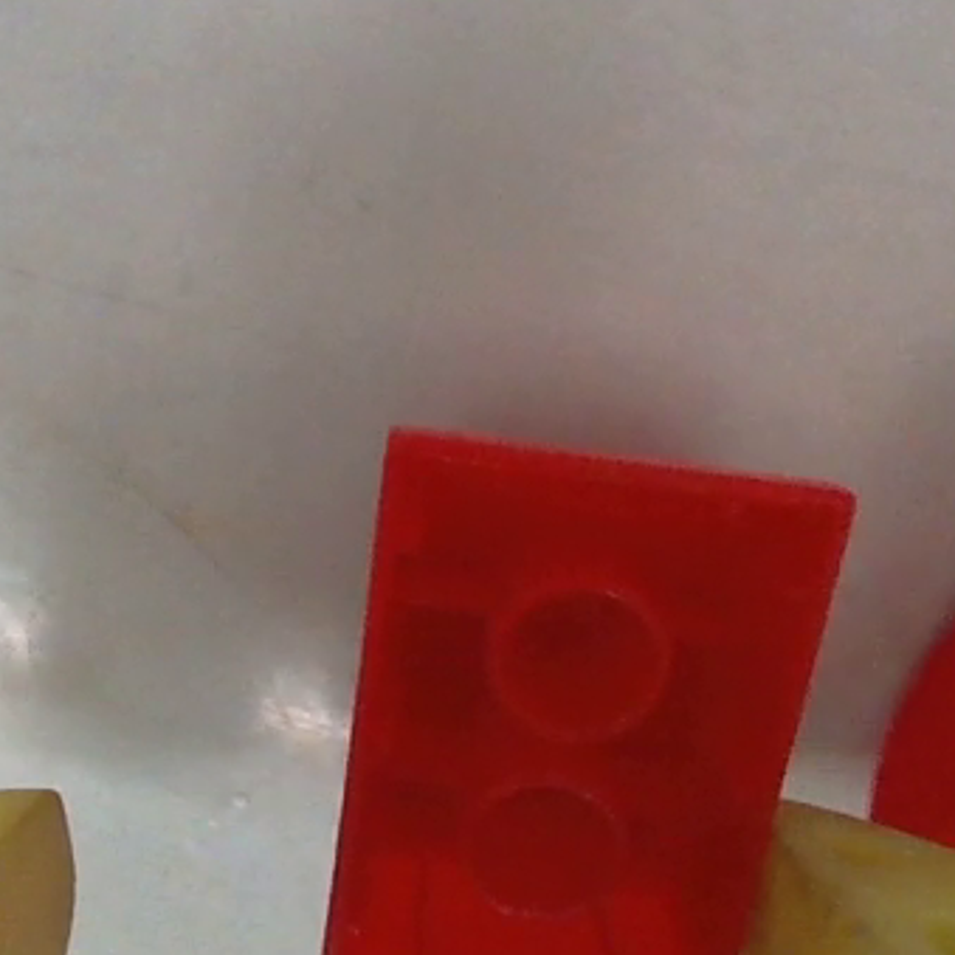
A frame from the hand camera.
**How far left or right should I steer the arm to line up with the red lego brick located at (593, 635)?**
1.4cm to the right

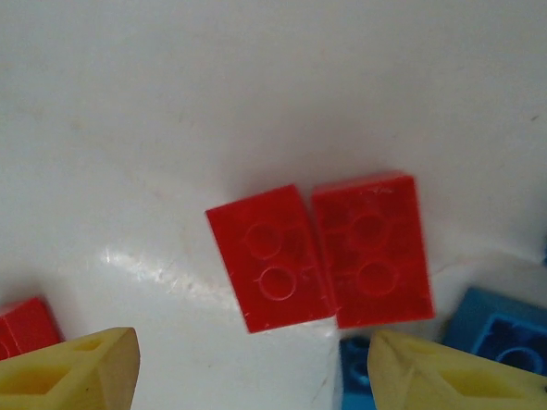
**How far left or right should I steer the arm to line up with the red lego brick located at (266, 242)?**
0.4cm to the right

